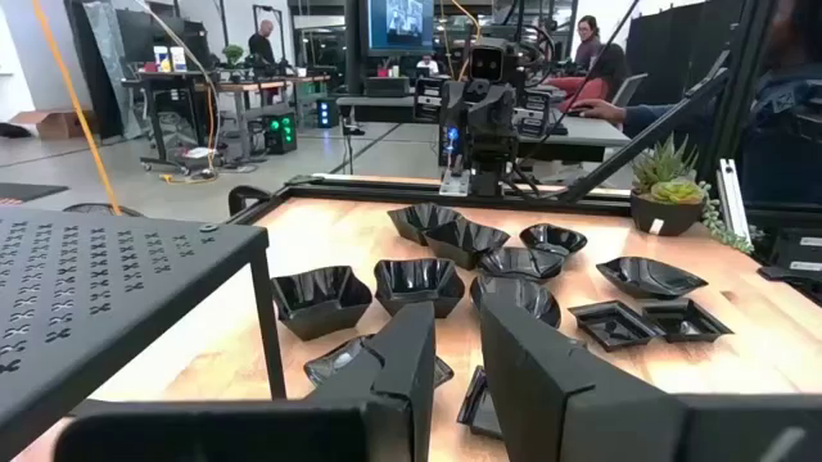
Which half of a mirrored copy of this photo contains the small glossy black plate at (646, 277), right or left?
left
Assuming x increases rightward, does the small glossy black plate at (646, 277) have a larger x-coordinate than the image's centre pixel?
yes
